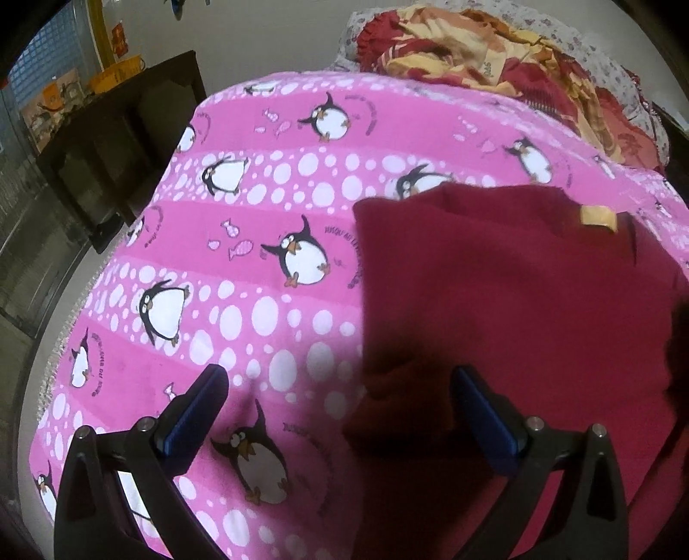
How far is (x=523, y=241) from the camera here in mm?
146

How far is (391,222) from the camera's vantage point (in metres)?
0.16

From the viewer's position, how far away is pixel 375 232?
0.517 ft

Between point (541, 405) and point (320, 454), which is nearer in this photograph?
point (541, 405)

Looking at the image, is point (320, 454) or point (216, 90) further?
point (216, 90)

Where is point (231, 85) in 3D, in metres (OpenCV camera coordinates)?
(-0.621, -1.154, 1.074)

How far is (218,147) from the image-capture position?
0.24 meters

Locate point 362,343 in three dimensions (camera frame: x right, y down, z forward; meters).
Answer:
(0.012, 0.030, 0.144)

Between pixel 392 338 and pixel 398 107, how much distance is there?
201 millimetres

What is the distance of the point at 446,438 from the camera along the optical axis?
99mm

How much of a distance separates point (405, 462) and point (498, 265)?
0.12 m

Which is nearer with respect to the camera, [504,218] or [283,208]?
[504,218]

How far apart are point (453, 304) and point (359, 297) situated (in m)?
0.06

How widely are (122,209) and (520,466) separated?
1455 millimetres

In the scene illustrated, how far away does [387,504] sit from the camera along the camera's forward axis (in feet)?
0.30

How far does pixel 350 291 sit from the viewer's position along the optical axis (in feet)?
0.56

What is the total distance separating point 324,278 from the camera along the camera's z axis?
6.98 inches
